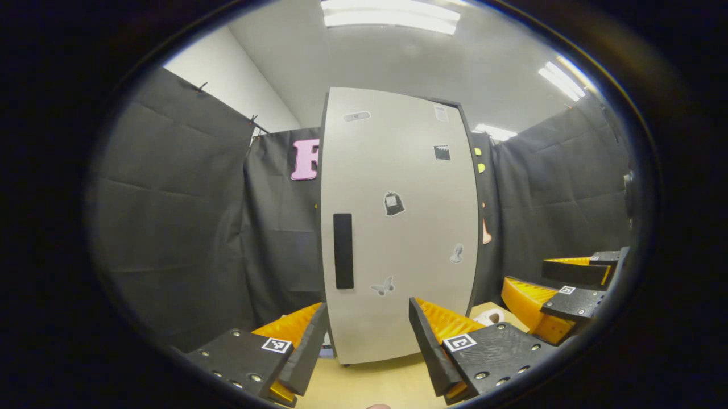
sensor-to-surface at (284, 197) distance:
1107 mm
viewer distance to the surface at (302, 165):
1181 mm
the surface at (302, 165) → the surface at (488, 176) length:
1343 mm
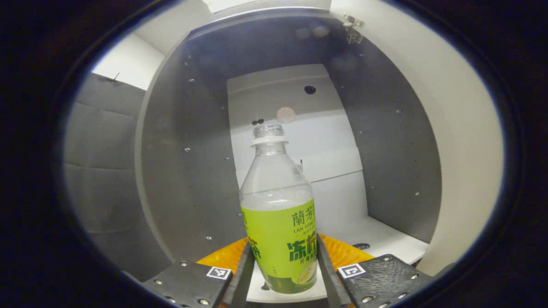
sensor-to-surface at (314, 175) distance:
390 mm
viewer distance to the white back panel at (299, 142):
411 mm
the surface at (345, 212) → the surface at (224, 250) length:
379 mm
